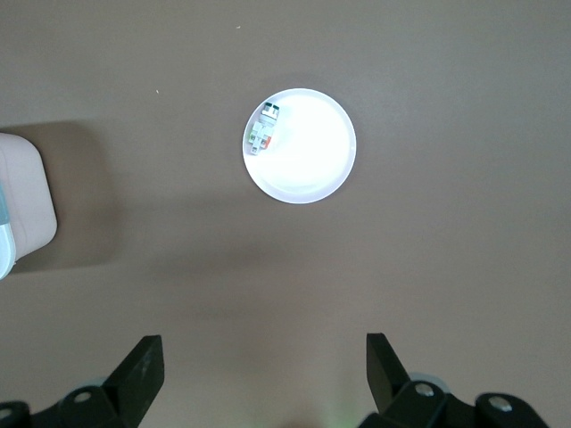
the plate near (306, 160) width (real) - 185 mm.
